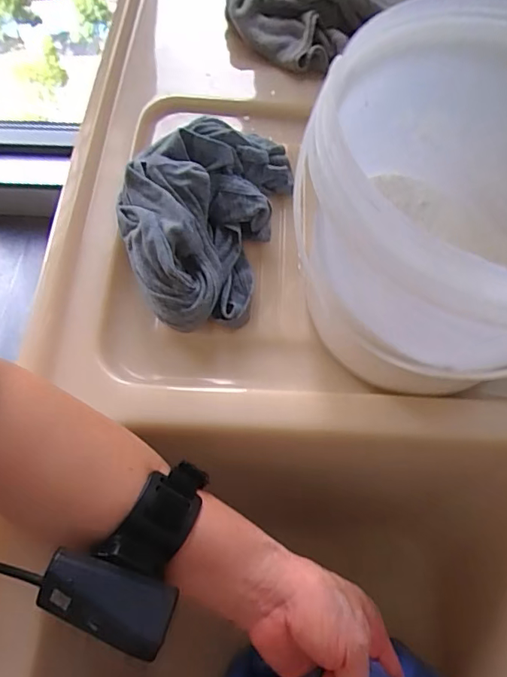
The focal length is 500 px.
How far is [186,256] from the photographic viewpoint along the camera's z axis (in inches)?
15.08

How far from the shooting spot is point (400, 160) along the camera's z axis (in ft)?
1.302

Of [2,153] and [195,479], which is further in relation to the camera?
[2,153]

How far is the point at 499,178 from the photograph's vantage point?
0.389m

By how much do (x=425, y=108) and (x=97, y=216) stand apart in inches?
45.74

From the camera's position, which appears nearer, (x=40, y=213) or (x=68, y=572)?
(x=68, y=572)

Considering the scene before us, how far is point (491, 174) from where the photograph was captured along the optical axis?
1.281 ft

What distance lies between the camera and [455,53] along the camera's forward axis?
329 millimetres

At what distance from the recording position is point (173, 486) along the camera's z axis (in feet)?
0.989

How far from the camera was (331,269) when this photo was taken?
32.8 cm

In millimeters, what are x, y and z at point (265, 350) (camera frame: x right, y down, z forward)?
(10, 10, 404)

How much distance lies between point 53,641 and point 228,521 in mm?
275

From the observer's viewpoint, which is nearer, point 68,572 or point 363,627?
point 68,572

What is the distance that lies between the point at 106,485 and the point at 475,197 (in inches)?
13.88

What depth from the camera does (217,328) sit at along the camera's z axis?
0.399m

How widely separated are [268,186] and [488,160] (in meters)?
0.184

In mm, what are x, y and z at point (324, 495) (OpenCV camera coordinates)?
(67, 147, 467)

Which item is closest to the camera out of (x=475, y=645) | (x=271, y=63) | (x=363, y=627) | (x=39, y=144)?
(x=363, y=627)

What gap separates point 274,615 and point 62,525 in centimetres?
13.6

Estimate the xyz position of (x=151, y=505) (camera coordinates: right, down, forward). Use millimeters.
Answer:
(-58, 96, 286)

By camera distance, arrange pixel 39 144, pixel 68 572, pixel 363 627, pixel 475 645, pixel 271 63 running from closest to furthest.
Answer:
pixel 68 572 → pixel 363 627 → pixel 475 645 → pixel 271 63 → pixel 39 144

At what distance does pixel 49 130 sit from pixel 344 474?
4.235 feet

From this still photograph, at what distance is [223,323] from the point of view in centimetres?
39.9
